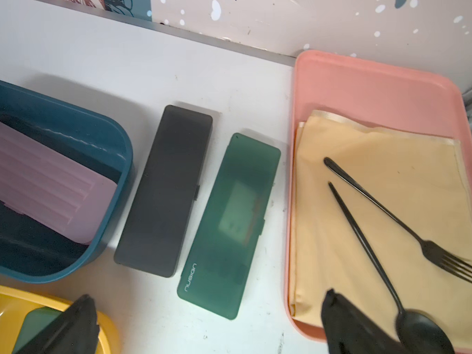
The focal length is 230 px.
1. Where is the black fork left-right relative to the gripper fingers, and how far? Answer in millimeters.
Something like 285 mm to the right.
2. how much further forward from the gripper tips to the green case @ (230,219)
Answer in millimeters.
Around 164 mm forward.
3. Relative to the gripper, how far over to the left or right is the green case @ (230,219)? Answer in millimeters.
Around 23 mm to the right.
4. Measured only along the gripper's pointing direction, how far away from the fingertips is the black fork? Answer in millimeters.
160 mm more.
5. Give me the side offset to the black spoon, measured from the fingertips. Answer in millimeters.
205 mm to the right, more or less.
6. With respect to the gripper, is the blue tub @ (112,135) located on the left or on the right?
Left, I think.
7. To center the gripper on the black case @ (163,189), go left or right?
Looks like left.
